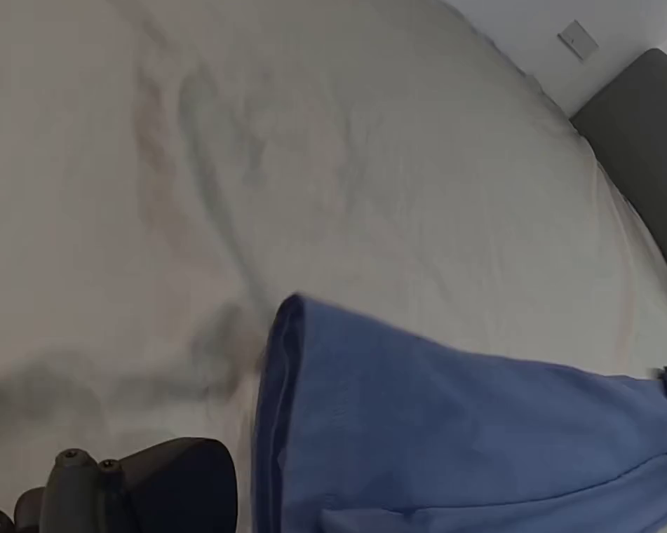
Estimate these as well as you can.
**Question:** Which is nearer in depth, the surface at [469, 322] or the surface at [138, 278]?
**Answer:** The surface at [138, 278]

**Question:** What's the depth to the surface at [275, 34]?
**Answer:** 300 millimetres

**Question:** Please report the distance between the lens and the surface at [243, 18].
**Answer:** 287 millimetres

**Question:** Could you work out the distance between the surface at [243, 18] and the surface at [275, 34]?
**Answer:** 31 millimetres

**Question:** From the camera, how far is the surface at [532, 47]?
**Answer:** 1208 millimetres

